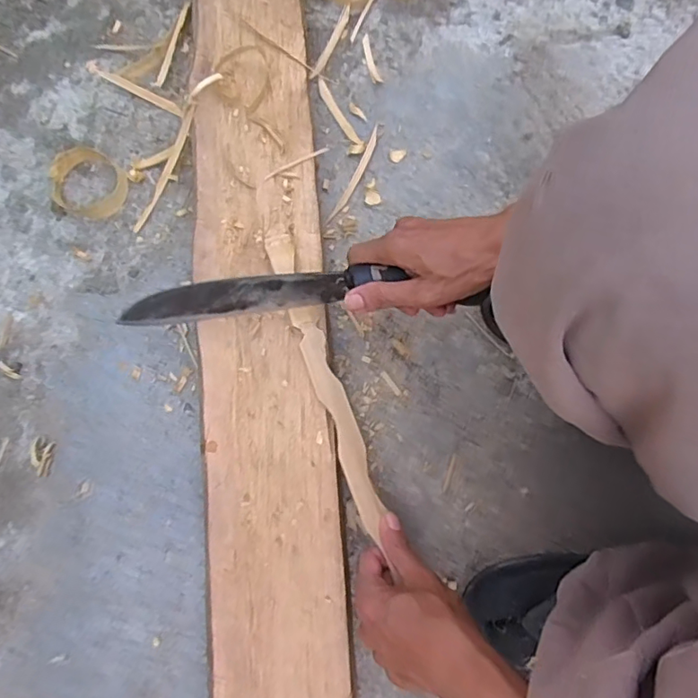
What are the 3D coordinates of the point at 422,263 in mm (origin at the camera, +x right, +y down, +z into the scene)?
(56, -65, 409)

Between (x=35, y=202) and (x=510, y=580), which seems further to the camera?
(x=35, y=202)

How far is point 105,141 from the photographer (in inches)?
22.87

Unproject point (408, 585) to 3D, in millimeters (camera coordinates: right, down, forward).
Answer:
(46, 180, 409)

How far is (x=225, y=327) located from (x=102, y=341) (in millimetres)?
144

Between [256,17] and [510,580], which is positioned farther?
[256,17]

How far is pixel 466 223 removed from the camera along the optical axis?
0.418m

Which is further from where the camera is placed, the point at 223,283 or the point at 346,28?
the point at 346,28

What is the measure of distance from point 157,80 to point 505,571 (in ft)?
1.999

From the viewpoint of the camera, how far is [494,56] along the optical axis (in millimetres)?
600

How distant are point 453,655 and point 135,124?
586 millimetres

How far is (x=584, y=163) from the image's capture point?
149 millimetres

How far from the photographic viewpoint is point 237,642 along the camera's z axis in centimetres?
43.9

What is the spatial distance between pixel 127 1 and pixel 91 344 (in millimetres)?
396

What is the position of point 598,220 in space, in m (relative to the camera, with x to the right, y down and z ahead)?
(0.065, -0.033, 0.139)

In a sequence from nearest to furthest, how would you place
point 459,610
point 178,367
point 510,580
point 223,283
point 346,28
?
point 459,610 < point 223,283 < point 510,580 < point 178,367 < point 346,28

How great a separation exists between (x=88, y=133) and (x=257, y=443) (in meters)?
0.389

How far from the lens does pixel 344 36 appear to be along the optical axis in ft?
1.994

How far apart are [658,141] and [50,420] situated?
1.804ft

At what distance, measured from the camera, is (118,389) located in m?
0.529

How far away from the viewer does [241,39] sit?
543 mm

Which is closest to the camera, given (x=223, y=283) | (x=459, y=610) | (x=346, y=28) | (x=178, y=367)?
(x=459, y=610)

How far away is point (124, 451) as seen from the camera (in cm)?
51.7
